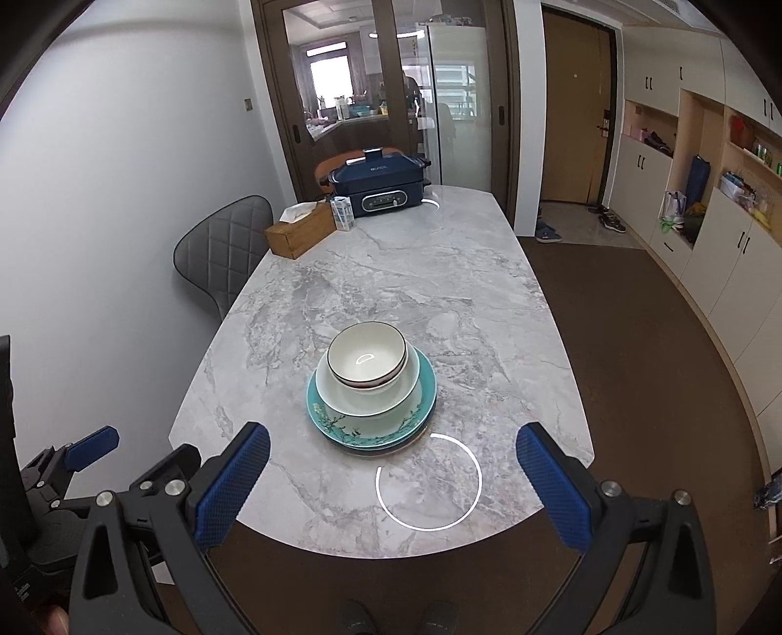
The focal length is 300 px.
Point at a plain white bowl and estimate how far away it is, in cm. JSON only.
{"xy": [365, 355], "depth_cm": 44.5}
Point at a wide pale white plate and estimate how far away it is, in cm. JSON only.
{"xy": [351, 402], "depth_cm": 42.1}
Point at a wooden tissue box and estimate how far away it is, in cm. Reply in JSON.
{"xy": [289, 239], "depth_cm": 81.2}
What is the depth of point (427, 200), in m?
1.040
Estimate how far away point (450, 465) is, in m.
0.413
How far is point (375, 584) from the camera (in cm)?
86.5
